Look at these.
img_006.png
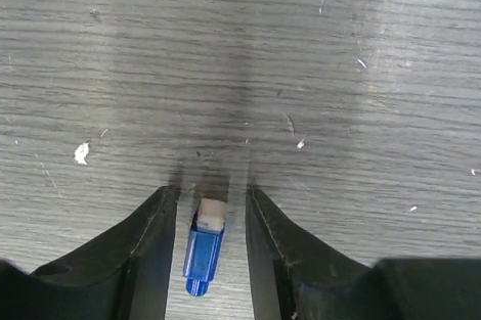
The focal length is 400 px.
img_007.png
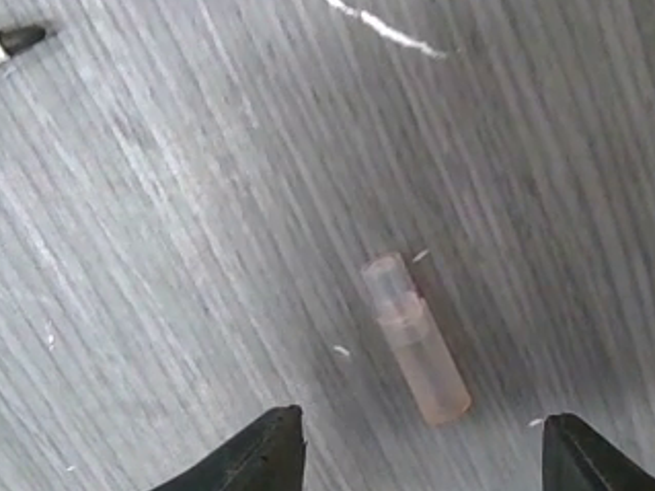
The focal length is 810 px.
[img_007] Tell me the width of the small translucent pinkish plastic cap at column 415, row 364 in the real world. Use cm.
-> 1.1 cm
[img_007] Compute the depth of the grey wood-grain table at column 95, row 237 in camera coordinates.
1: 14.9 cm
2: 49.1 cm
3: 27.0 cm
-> 1: 14.9 cm
